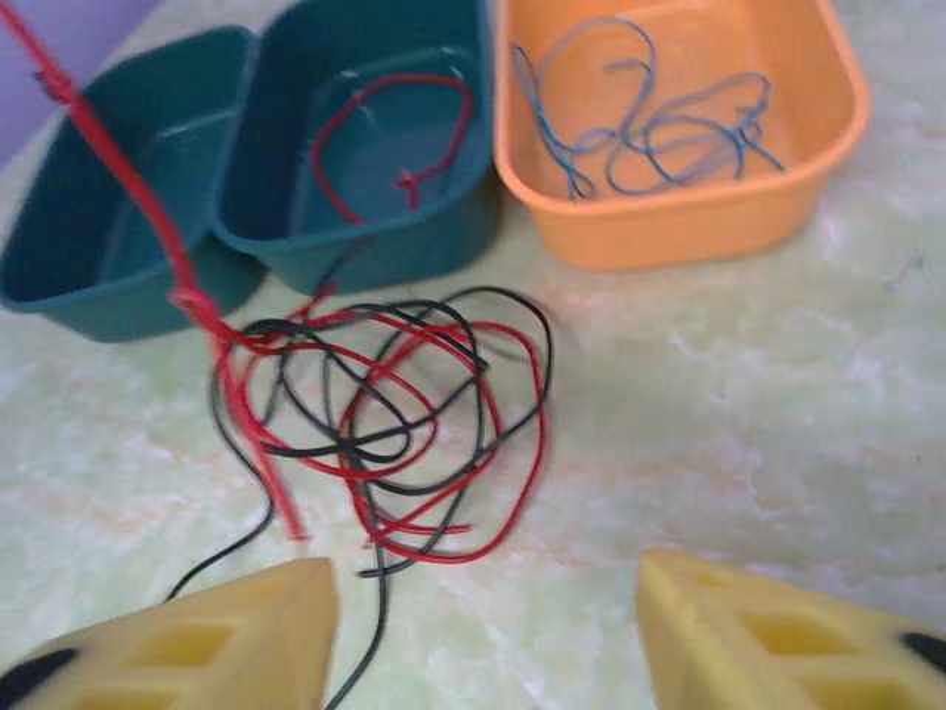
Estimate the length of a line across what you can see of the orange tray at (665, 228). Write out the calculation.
Real size ~ 15.9 cm
Edges: (497, 135), (862, 135)
Size in the image = 862 - 497 = 365 px
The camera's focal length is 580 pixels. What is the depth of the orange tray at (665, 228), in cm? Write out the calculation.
Depth = focal length * real size / size in the image = 580 * 15.9 / 365 = 25.3 cm
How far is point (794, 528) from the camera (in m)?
0.229
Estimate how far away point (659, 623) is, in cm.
8.4
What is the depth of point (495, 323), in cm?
31.6
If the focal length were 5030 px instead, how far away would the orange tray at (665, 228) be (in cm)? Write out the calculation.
Depth = focal length * real size / size in the image = 5030 * 15.9 / 365 = 219.1 cm
